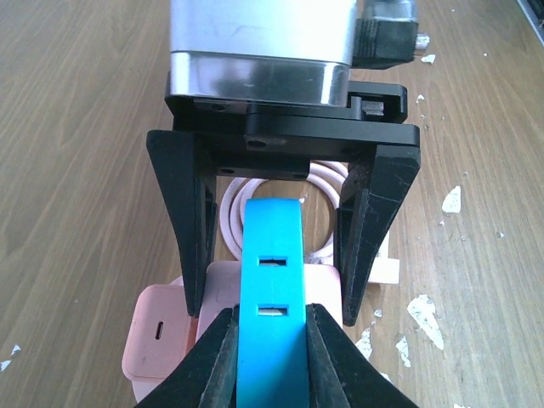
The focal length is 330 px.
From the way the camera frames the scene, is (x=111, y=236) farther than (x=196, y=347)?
Yes

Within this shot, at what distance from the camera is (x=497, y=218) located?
0.250 metres

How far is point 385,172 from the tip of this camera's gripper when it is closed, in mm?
72

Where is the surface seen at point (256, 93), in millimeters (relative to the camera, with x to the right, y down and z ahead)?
(-4, -28, 82)

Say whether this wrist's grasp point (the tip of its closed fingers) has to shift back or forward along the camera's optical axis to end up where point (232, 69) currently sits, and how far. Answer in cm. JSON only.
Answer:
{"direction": "back", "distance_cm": 1.8}

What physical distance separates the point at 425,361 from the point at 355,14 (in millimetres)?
205

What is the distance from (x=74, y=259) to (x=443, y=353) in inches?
10.34

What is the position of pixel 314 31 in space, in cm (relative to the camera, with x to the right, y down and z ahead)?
(0.9, -3.8, 7.1)

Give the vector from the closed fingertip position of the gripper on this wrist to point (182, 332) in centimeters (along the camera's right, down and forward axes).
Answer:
(-4.1, 2.2, 5.4)

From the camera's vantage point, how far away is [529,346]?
0.205 meters

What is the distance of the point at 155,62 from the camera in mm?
362

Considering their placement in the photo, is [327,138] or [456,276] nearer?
[327,138]

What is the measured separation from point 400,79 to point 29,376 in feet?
1.271

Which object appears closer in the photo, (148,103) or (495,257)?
(495,257)

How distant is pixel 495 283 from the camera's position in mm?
226

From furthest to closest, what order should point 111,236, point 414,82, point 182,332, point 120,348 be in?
point 414,82
point 111,236
point 120,348
point 182,332

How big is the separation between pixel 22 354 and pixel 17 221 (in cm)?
10.8

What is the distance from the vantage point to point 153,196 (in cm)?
27.3

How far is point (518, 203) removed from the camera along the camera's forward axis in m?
0.256

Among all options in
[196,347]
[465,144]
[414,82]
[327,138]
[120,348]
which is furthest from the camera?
[414,82]

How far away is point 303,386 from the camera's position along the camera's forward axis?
7.5 cm

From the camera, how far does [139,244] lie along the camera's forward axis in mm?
252

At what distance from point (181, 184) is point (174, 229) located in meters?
0.019

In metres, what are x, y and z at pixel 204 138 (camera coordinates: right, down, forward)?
(-0.027, -0.028, 0.135)

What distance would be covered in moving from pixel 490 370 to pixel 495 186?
140 millimetres

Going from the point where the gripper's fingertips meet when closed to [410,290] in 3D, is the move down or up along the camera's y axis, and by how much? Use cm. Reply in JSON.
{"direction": "down", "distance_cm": 2.2}

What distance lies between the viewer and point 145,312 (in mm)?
155
